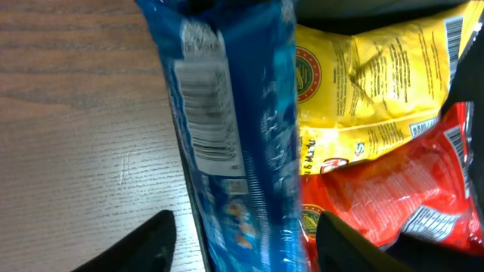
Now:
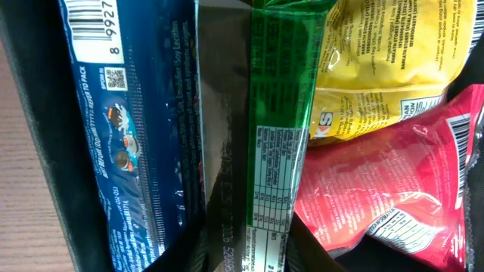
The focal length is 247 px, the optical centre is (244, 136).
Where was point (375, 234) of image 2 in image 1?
[407, 230]
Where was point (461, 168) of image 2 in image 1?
[463, 167]
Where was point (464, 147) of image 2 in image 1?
[461, 151]
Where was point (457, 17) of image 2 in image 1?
[437, 63]
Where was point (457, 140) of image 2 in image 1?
[455, 146]
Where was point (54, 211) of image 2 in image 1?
hidden
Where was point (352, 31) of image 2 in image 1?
[366, 82]
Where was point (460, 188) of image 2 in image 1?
[465, 182]
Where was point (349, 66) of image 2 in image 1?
[368, 107]
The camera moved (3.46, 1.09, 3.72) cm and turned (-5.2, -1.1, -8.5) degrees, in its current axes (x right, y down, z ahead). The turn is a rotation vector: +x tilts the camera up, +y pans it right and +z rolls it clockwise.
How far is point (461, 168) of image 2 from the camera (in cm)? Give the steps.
In image 1: (463, 167)
Lens distortion: small
With the camera's turn undone = (463, 167) rotated by (5.2, 1.1, 8.5) degrees = (463, 177)
Disparity in y = 177 - 168 = 9 px, too small to triangulate
Depth by eye ~ 11.1 cm
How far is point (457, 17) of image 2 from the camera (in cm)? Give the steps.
In image 1: (437, 63)
Lens distortion: small
With the camera's turn undone = (437, 63) rotated by (5.2, 1.1, 8.5) degrees = (461, 68)
Disparity in y = 68 - 17 = 51 px
Pixels from centre = 68 - 136 = -68 px
Depth = (focal length * move down - pixels from centre * move ahead) / disparity = (247 * 1.09 - (-68) * 3.72) / 51 = (269.23 - (-252.96)) / 51 = 522.19 / 51 = 10.2 cm
